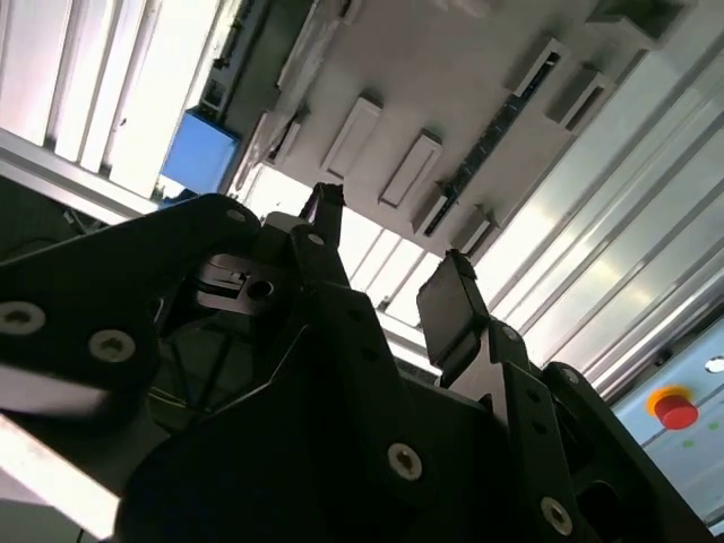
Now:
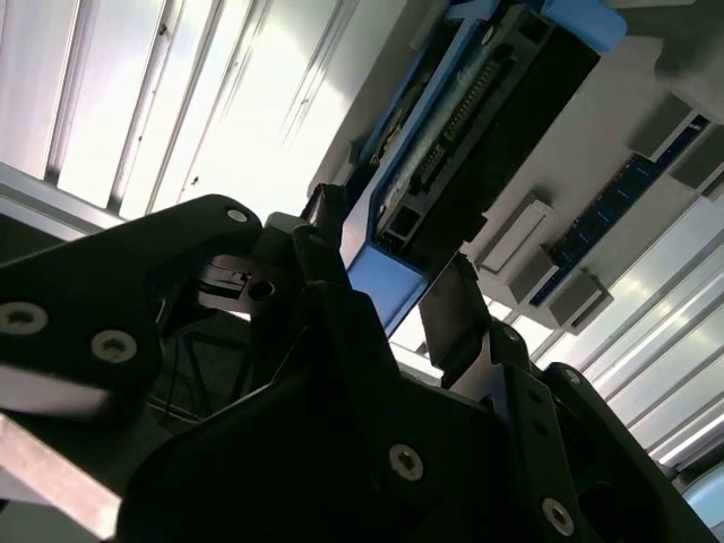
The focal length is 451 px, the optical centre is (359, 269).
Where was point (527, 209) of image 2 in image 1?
[417, 145]
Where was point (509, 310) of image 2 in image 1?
[417, 247]
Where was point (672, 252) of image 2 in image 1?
[560, 191]
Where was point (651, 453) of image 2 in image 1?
hidden
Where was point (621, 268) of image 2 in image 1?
[516, 205]
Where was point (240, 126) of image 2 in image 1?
[158, 69]
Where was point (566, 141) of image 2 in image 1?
[447, 82]
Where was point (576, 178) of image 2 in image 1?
[460, 116]
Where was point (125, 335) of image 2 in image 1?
on the gripper
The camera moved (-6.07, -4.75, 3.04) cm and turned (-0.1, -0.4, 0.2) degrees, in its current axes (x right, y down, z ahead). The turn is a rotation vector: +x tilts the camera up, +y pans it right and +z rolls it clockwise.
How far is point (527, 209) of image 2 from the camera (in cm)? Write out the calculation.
In image 1: (417, 145)
Lens distortion: small
With the camera's turn undone = (417, 145) rotated by (0.1, 0.4, -0.2) degrees = (420, 144)
Disparity in x = 420 - 527 = -107 px
Pixels from centre = 420 - 359 = 61 px
Depth = (focal length * move right - pixels from centre * move ahead) / disparity = (451 * (-6.07) - 61 * 3.04) / (-107) = (-2737.57 - 185.44) / (-107) = -2923.01 / (-107) = 27.3 cm
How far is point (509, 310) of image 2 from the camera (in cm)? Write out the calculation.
In image 1: (417, 247)
Lens distortion: small
With the camera's turn undone = (417, 247) rotated by (0.1, 0.4, -0.2) degrees = (420, 246)
Disparity in x = 420 - 509 = -89 px
Pixels from centre = 420 - 359 = 61 px
Depth = (focal length * move right - pixels from centre * move ahead) / disparity = (451 * (-6.07) - 61 * 3.04) / (-89) = (-2737.57 - 185.44) / (-89) = -2923.01 / (-89) = 32.8 cm
